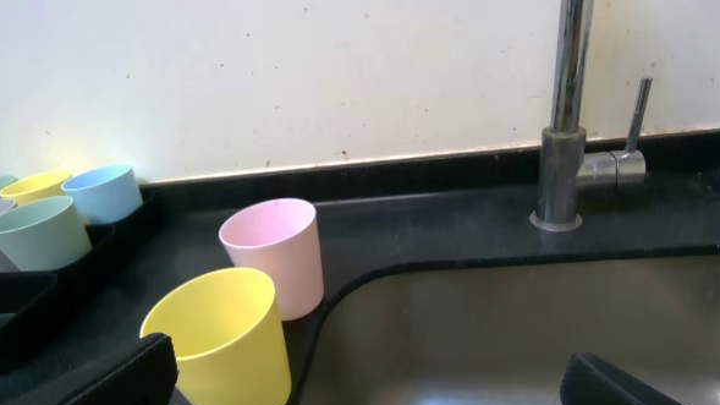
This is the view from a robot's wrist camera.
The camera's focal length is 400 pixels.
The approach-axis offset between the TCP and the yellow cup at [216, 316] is 13.6 cm.
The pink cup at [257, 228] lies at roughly 34.2 cm from the camera.
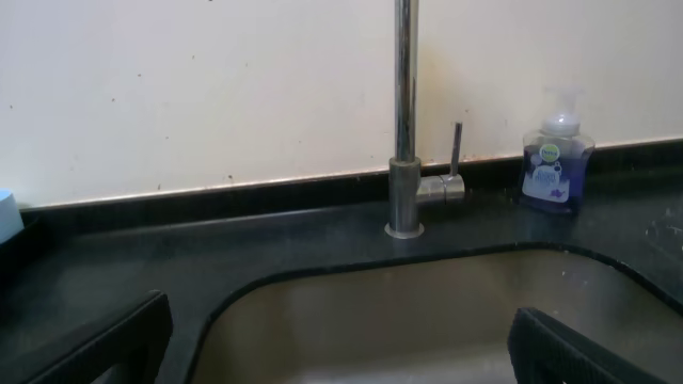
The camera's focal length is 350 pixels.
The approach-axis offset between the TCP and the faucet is 30.2 cm.
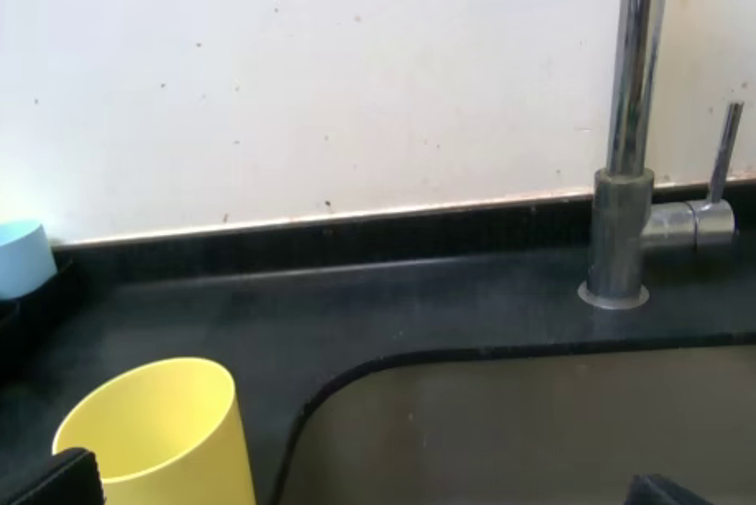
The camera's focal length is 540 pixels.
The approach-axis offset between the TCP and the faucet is 28.5 cm.
